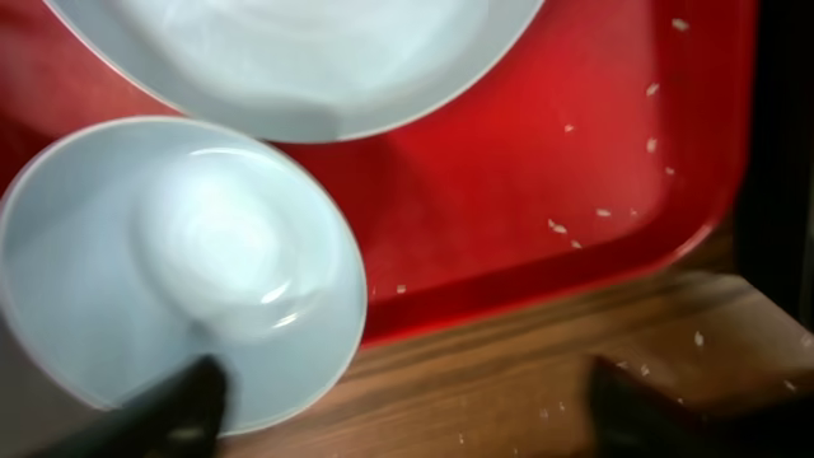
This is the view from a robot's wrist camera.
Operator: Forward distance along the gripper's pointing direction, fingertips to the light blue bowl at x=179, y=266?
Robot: Roughly 7.9 centimetres.
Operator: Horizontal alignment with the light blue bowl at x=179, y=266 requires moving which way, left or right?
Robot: Left.
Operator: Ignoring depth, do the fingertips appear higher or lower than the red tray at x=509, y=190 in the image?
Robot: Lower.
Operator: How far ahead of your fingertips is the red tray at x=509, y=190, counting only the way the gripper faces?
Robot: Roughly 10.2 centimetres.
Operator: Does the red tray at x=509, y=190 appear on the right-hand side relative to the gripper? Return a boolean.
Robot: True
